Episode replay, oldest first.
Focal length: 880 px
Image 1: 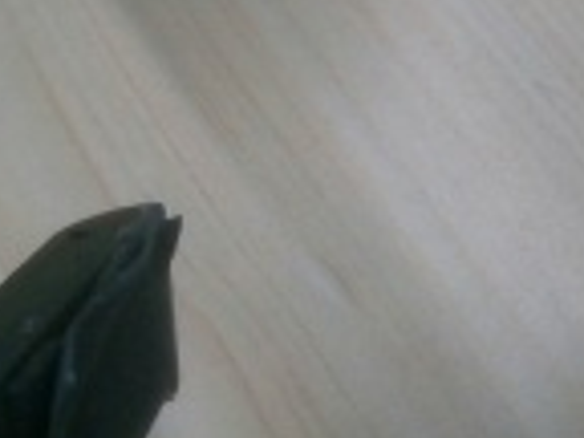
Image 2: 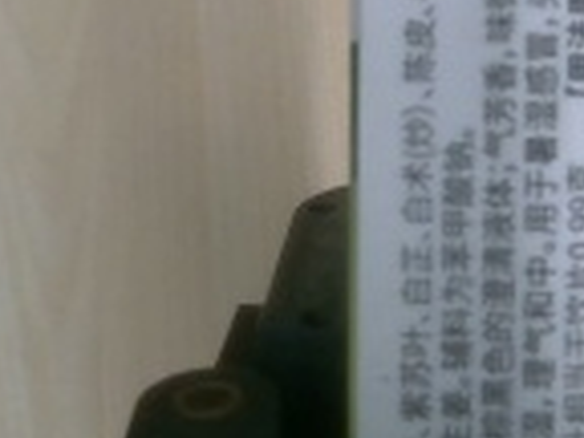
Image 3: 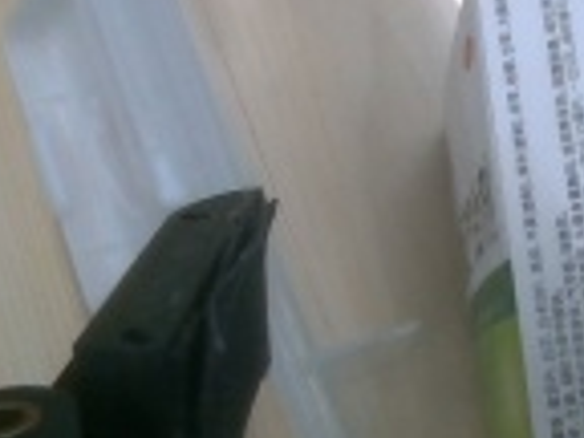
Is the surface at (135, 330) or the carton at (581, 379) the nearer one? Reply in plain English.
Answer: The surface at (135, 330), it seems.
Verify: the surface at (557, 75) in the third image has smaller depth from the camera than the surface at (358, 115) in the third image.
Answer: Yes
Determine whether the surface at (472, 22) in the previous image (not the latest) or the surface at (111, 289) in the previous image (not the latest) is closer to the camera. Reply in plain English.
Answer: The surface at (472, 22) in the previous image (not the latest) is the nearer one.
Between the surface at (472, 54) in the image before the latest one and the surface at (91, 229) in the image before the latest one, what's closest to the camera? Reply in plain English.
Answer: The surface at (472, 54) in the image before the latest one is closer to the camera.
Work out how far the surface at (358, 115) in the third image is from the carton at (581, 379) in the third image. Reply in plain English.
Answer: Roughly 0.126 m.
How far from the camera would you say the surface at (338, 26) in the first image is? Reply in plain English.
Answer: It's roughly 0.154 m from the lens.
